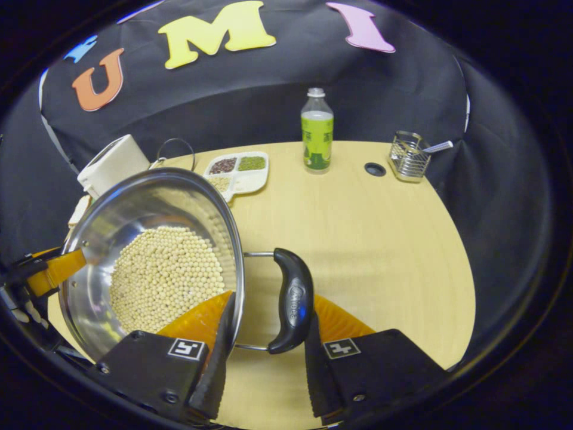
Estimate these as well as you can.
Question: Am I right that the spot at pixel (x=335, y=309) is closer to the camera than the spot at pixel (x=134, y=110), or not? (yes/no)
Answer: yes

Question: Estimate the camera's range to the spot at pixel (x=322, y=90). Use a full sentence.
Answer: The camera is separated from the spot at pixel (x=322, y=90) by 28.2 cm.

Question: Could you figure out which of the spot at pixel (x=256, y=292) and the spot at pixel (x=308, y=122) is farther away? Use a full sentence.
Answer: Of the spot at pixel (x=256, y=292) and the spot at pixel (x=308, y=122), the one with the larger depth is the spot at pixel (x=308, y=122).

Question: Work out how far the spot at pixel (x=308, y=122) is from the spot at pixel (x=322, y=90). Use a full sentence.
Answer: The spot at pixel (x=322, y=90) lies at a distance from the spot at pixel (x=308, y=122) of about 8.2 cm.

